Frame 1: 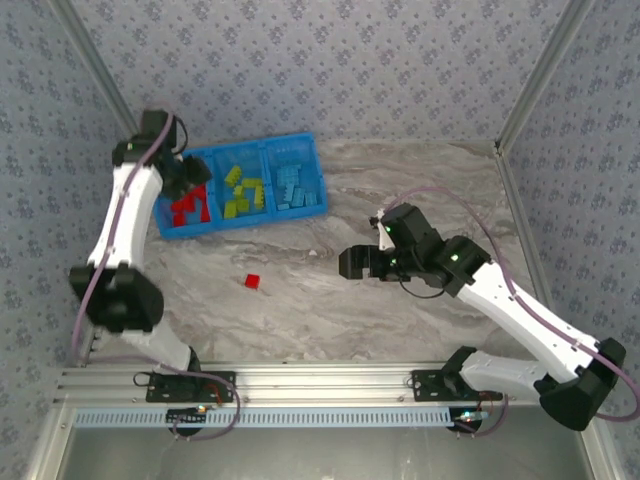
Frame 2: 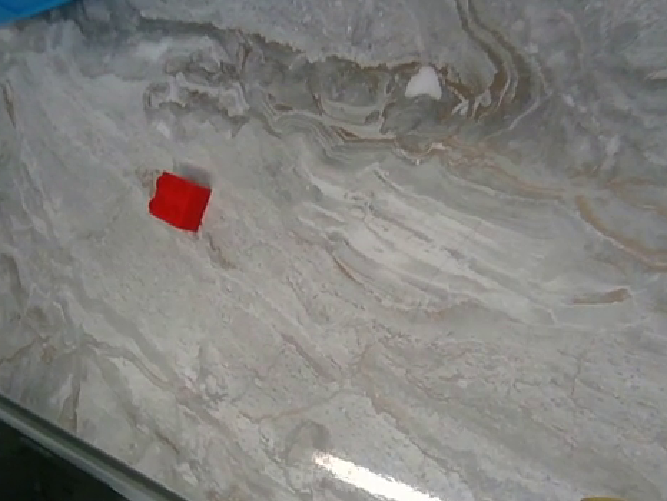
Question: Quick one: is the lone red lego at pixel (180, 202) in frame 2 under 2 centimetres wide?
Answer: No

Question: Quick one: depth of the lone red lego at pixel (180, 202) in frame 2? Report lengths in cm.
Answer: 37.2 centimetres

